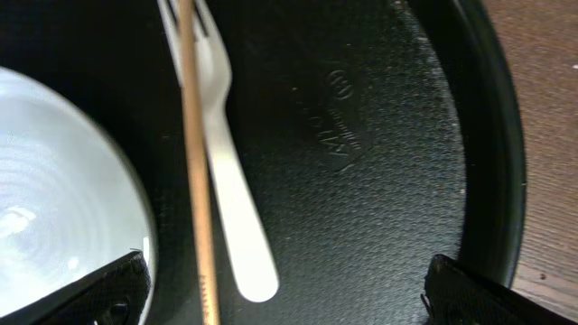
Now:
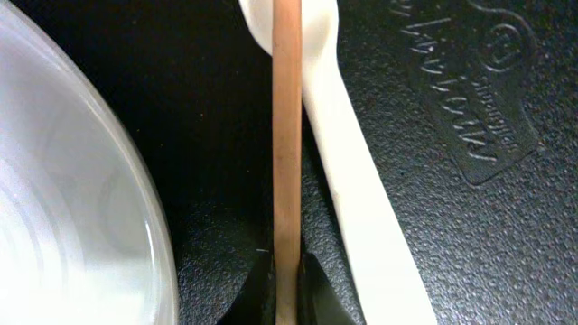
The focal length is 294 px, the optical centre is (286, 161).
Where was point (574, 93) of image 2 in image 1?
[393, 109]
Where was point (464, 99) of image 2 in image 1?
[320, 118]
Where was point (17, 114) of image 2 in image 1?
[69, 143]
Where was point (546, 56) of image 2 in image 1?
[370, 87]
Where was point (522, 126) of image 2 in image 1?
[361, 132]
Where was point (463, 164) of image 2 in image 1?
[325, 159]
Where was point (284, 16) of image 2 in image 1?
[198, 82]
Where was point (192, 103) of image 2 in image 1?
[159, 131]
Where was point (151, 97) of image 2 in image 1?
[137, 129]
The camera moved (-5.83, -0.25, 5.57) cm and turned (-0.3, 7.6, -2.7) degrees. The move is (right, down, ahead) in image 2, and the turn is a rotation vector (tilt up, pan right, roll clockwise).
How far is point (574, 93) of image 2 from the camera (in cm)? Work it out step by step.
Match in image 1: (393, 109)
Lens distortion: small
Corrected for the turn = (393, 109) rotated by (0.3, -7.6, 2.7) degrees = (353, 113)
Disparity in x = 353 − 574 = -221 px
Pixels from centre = 353 − 286 = 67 px
Depth = (focal length × move right − pixels from centre × move ahead) / disparity = (294 × (-5.83) − 67 × 5.57) / (-221) = (-1714.02 − 373.19) / (-221) = -2087.21 / (-221) = 9.4 cm
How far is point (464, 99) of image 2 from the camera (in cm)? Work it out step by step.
Match in image 1: (320, 118)
Lens distortion: small
Corrected for the turn = (320, 118) rotated by (0.3, -7.6, 2.7) degrees = (283, 117)
Disparity in x = 283 − 464 = -181 px
Pixels from centre = 283 − 286 = -3 px
Depth = (focal length × move right − pixels from centre × move ahead) / disparity = (294 × (-5.83) − (-3) × 5.57) / (-181) = (-1714.02 − (-16.71)) / (-181) = -1697.31 / (-181) = 9.4 cm
